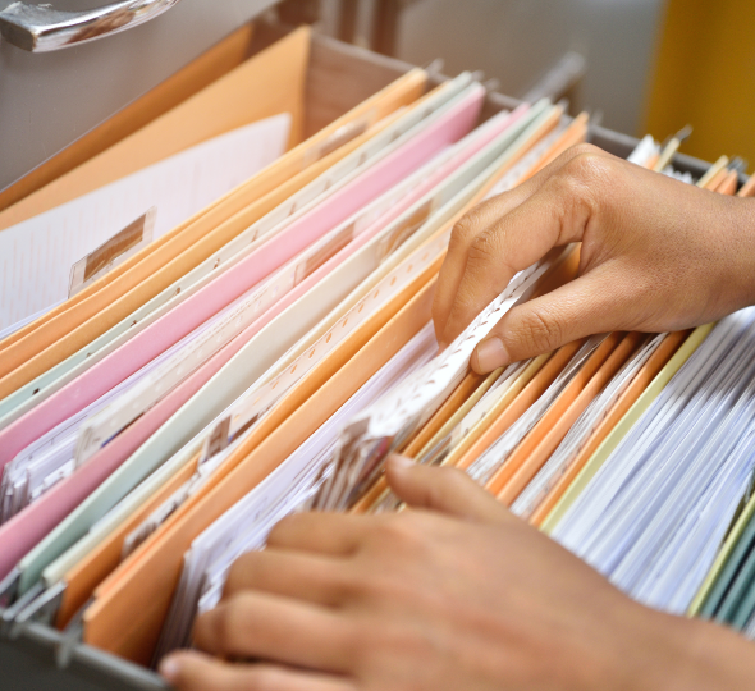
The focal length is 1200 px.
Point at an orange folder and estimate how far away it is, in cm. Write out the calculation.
Pixel: (227, 483)
Opposite edges: (92, 640), (553, 122)
Span in the image = √((553 - 92)² + (640 - 122)²) = 693 px
Physical span ≈ 28.0 cm
Depth = focal length × physical span / span in the image = 1200 × 28.0 / 693 = 48.5 cm
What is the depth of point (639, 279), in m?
0.57
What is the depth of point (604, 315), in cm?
55.6
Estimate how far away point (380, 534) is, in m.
0.45
